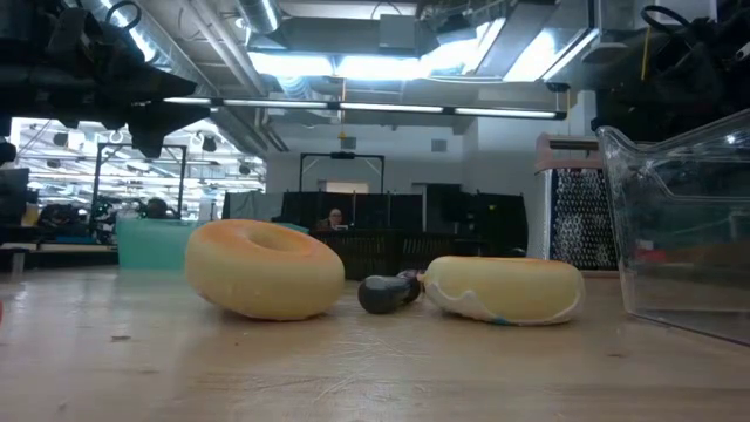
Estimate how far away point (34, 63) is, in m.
0.39
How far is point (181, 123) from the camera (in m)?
0.43
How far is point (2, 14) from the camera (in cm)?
38.0
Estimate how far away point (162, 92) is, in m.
0.38
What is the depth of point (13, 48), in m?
0.39
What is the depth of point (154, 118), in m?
0.43
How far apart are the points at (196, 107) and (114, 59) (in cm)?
9.0
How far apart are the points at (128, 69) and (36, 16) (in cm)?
11.6
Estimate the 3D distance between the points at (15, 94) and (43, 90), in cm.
2.8
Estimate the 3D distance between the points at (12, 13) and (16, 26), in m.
0.01
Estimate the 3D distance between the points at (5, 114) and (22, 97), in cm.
3.8
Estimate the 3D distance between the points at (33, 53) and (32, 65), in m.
0.02
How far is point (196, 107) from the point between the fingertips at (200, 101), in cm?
2.3
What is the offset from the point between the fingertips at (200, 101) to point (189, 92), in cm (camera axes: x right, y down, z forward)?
-0.1, -0.3, -2.5
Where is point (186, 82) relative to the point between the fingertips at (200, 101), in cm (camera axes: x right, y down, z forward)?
-0.4, -1.3, -2.3
